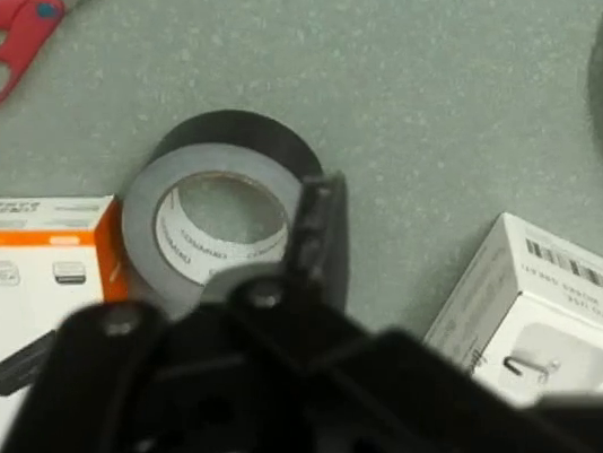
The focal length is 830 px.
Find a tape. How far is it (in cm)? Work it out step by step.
Location: (241, 146)
Edges: (126, 250), (308, 147)
Apparent size = sqrt((308 - 126)^2 + (250 - 147)^2) = 209 px
Actual size: about 12.2 cm
Depth = focal length * actual size / apparent size = 830 * 12.2 / 209 = 48.4 cm
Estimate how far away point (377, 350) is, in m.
0.096
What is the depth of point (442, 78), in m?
0.509
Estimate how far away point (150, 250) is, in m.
0.492
